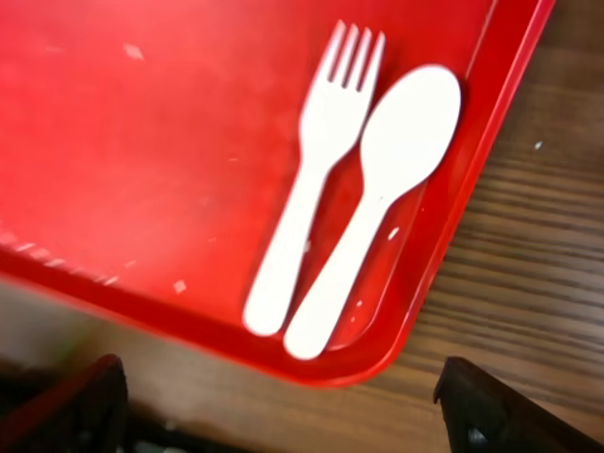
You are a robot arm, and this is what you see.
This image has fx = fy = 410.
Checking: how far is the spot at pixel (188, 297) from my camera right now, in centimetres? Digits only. 23.5
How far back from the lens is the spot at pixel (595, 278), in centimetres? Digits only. 18.7
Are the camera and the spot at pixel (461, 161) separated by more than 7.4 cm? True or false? true
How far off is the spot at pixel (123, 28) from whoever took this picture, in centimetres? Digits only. 18.0
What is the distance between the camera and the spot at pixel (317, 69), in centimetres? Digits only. 17.1
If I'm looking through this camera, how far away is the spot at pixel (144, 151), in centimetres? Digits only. 20.3
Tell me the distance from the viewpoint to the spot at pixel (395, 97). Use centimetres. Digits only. 16.4
